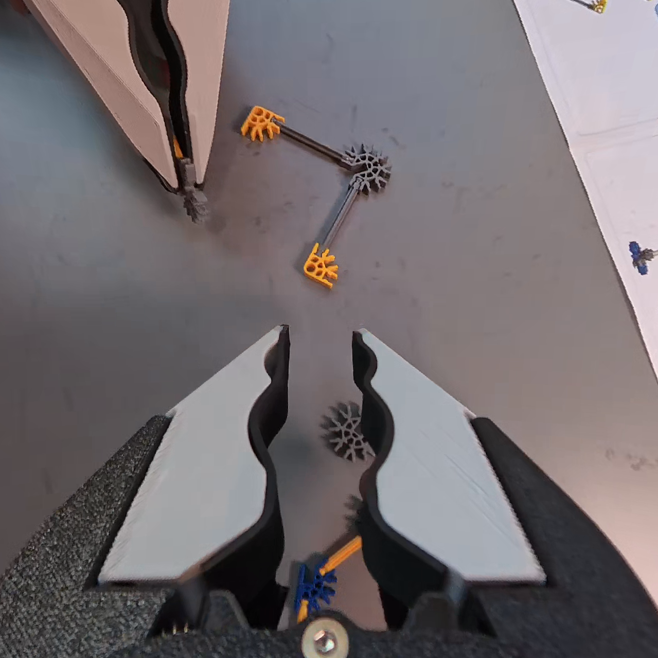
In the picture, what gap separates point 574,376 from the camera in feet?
0.59

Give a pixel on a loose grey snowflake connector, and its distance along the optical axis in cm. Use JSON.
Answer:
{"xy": [345, 431], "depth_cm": 16.5}

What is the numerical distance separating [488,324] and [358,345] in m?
0.08

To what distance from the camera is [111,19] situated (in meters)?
0.14

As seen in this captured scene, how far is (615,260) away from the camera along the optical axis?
7.65 inches

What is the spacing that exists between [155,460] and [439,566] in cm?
5.7

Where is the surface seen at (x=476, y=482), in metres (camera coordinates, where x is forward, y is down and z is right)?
(0.076, 0.030, 0.028)

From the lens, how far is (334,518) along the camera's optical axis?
0.514ft

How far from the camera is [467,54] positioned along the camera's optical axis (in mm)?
216

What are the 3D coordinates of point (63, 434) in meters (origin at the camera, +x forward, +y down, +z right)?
(0.158, 0.044, -0.104)

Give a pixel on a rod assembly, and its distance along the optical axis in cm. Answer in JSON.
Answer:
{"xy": [368, 170], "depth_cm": 19.2}

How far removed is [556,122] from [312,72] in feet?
0.38

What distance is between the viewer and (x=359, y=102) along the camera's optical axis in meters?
0.20

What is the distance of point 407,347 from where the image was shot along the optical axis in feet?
0.58

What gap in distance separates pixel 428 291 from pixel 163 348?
115 mm

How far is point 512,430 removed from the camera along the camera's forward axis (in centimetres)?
17.1
